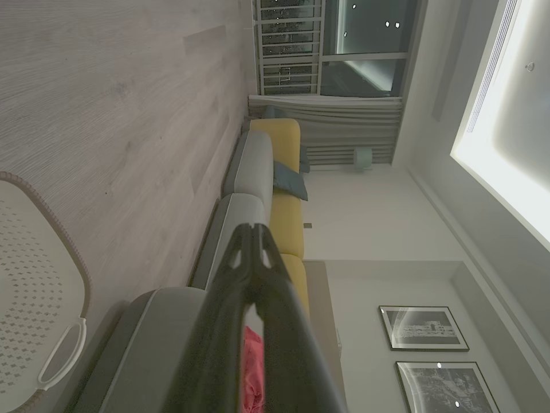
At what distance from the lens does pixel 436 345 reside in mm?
2623

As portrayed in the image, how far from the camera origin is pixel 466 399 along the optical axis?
2.280 metres

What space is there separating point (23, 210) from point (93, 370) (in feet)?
1.537

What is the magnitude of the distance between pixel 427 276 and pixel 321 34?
11.311 feet

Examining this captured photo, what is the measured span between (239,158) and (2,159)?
6.868 feet

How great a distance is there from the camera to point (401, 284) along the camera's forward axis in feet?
10.347

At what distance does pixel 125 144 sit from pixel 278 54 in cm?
375.1

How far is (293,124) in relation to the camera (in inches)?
129.09

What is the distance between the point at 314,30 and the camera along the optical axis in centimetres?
385.2

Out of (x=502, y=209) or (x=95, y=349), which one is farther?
(x=502, y=209)

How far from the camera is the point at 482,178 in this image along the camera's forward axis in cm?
325.2

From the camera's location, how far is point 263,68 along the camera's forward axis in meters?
4.069

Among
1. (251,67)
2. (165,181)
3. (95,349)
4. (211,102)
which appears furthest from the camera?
(251,67)

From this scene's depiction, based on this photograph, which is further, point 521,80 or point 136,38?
point 521,80

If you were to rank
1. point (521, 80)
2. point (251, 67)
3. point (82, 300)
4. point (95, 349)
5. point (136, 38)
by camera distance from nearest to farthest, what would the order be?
point (82, 300) < point (95, 349) < point (136, 38) < point (521, 80) < point (251, 67)

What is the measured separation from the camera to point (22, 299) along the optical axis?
45.9 cm

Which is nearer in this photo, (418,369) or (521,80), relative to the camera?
(418,369)

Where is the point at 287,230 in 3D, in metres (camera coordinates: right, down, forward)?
(0.112, 0.224, 2.636)

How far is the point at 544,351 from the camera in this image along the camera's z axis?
229.3cm

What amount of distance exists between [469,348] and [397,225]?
55.29 inches

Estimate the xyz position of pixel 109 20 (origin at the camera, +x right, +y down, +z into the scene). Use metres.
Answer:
(-0.487, -0.547, 0.756)

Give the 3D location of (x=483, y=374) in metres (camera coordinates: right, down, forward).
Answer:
(1.777, 1.435, 2.437)

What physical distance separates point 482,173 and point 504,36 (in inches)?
58.80
